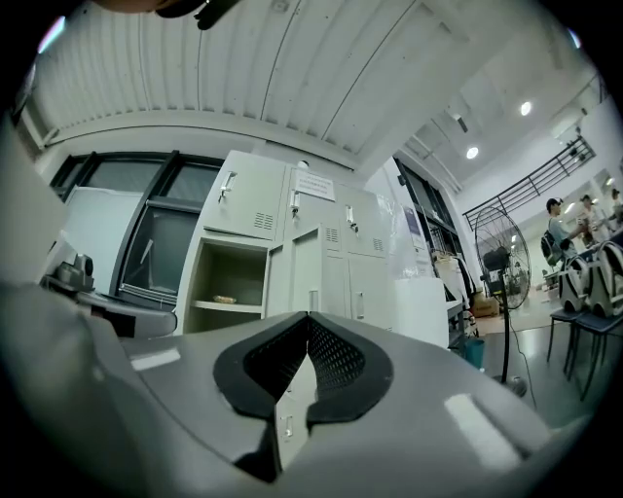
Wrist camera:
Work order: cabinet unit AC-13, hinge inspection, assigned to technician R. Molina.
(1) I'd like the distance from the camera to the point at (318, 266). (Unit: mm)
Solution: 326 mm, roughly.
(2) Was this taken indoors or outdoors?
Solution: Indoors
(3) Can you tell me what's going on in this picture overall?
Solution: A wide-angle view past dark gripper jaws shows a group of pale metal lockers, with one compartment standing open. To the right there is a black standing fan, and a few people are in the background of a bright, high-ceilinged room.
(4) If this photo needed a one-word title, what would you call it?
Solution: Lockers
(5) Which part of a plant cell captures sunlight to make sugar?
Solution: The chloroplast
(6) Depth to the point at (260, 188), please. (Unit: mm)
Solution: 577 mm.
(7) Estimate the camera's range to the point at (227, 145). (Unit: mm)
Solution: Around 1218 mm.
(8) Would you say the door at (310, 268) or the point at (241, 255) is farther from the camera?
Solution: The farther one is the point at (241, 255).
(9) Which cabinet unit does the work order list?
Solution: The work order lists cabinet unit AC-13.
